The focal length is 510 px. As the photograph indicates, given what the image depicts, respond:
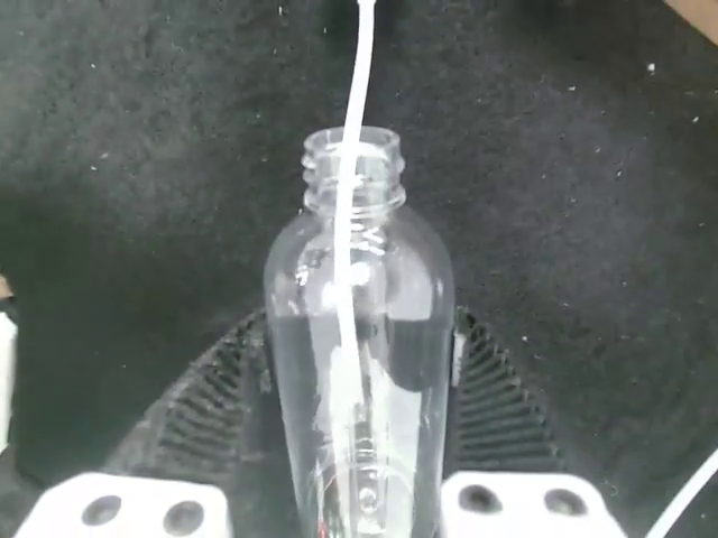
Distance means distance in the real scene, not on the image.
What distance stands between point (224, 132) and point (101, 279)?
0.064 meters

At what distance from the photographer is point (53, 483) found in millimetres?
183

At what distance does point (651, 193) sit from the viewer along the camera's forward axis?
15.2 centimetres

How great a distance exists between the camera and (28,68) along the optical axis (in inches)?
6.12

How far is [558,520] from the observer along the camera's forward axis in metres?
0.074

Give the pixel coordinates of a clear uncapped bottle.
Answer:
(362,335)

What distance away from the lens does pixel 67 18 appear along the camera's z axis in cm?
15.2

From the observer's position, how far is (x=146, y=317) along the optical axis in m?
0.169

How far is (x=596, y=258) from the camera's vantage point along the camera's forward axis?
6.15 inches

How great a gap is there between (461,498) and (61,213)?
5.88 inches

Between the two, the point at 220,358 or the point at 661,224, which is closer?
the point at 220,358

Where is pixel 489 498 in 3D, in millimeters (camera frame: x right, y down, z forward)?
(21, 35, 77)

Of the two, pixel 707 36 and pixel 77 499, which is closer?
pixel 77 499

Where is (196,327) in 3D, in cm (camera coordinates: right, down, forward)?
(-5.2, 2.2, 16.9)

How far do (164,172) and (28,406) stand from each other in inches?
3.81

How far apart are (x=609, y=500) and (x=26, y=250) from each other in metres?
0.210

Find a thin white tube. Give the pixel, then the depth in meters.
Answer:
[361,68], 0.150 meters

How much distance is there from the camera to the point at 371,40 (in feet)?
0.487

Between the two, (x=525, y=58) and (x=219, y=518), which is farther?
(x=525, y=58)
